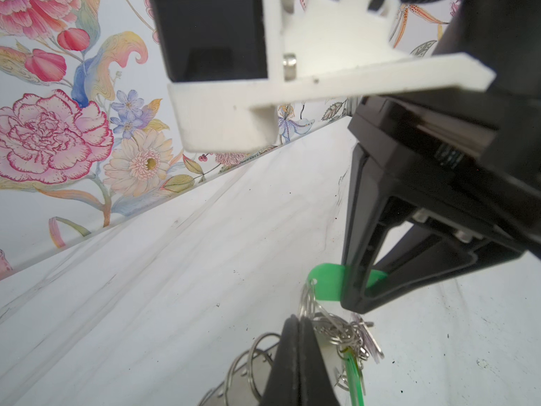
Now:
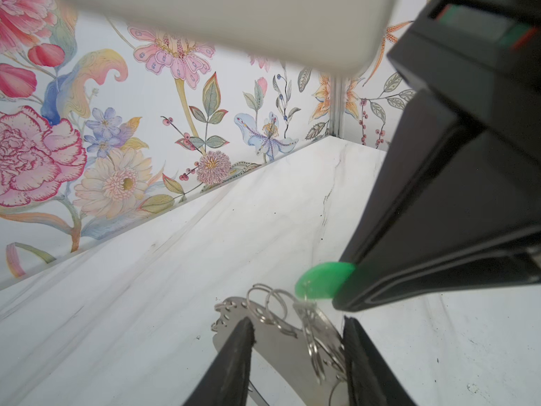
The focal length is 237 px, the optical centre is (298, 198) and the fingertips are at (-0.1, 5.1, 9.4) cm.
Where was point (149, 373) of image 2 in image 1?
[174, 334]
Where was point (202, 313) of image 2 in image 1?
[222, 283]
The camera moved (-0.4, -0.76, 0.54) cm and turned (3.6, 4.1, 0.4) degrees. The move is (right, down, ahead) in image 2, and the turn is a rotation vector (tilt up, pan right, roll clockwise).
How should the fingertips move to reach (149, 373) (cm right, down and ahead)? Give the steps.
Match in image 1: (174, 334)
Lens distortion: small, but non-square pixels can throw off triangulation
Depth by eye ~ 25.7 cm
Right of the camera ~ -16.2 cm
Down from the camera ~ 17.8 cm
Offset = (right, down, depth) - fingertips = (-16.2, 17.8, 25.7) - (-0.1, 5.1, 9.4) = (-16.1, 12.7, 16.3) cm
Would closing now pinch that exact spot? no
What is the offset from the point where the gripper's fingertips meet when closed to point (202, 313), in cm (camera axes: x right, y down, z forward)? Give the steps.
Match in image 1: (222, 283)
Lens distortion: small, but non-square pixels can throw off triangulation
Depth by eye ~ 31.1 cm
Right of the camera ~ -12.6 cm
Down from the camera ~ 14.1 cm
Offset = (right, down, depth) - fingertips = (-12.6, 14.1, 31.1) - (-0.1, 5.1, 9.4) = (-12.5, 9.0, 21.7) cm
Would closing now pinch that exact spot? no
